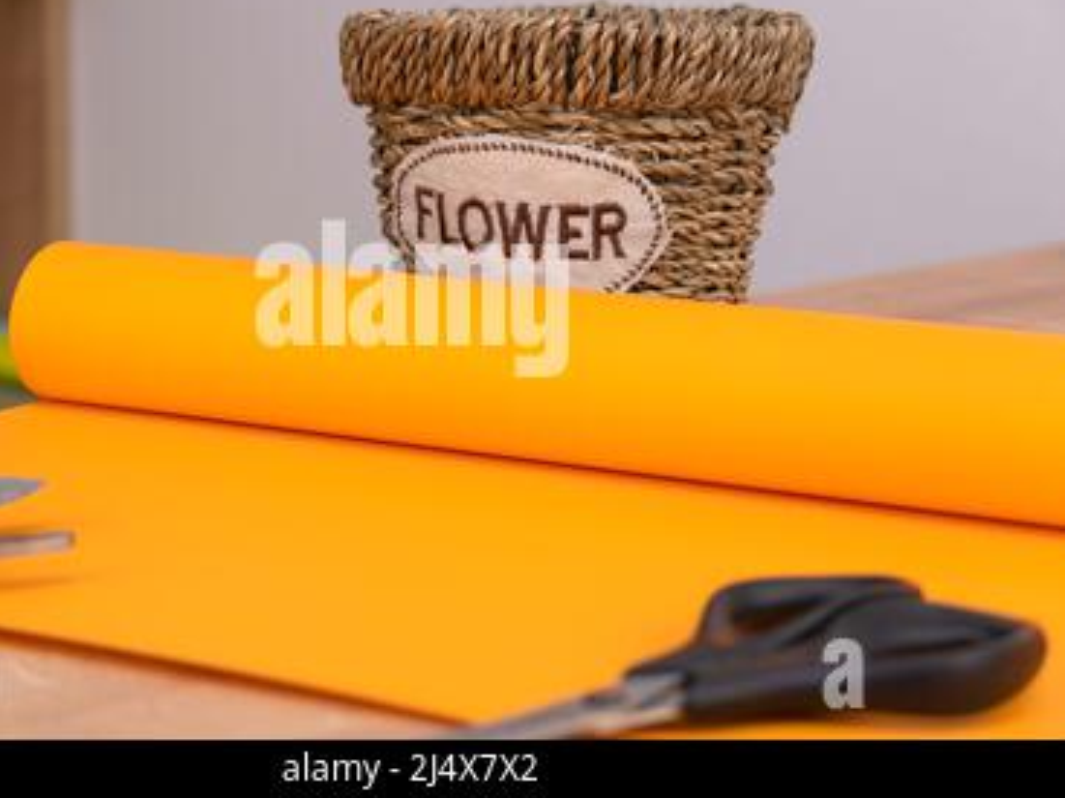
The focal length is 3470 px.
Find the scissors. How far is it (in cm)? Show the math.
Pixel: (793, 663)
Endpoints: (457, 732), (1037, 628)
Size in pixels = sqrt((1037 - 457)**2 + (732 - 628)**2) = 589 px
True size ~ 12.8 cm
Depth = focal length * true size / size in pixels = 3470 * 12.8 / 589 = 75.4 cm
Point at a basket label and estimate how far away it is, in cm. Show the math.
Pixel: (532, 207)
Endpoints: (393, 181), (665, 230)
Size in pixels = sqrt((665 - 393)**2 + (230 - 181)**2) = 276 px
True size ~ 8.8 cm
Depth = focal length * true size / size in pixels = 3470 * 8.8 / 276 = 110.6 cm
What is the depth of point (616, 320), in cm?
98.2
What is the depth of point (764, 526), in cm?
90.2
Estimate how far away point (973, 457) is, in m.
0.913
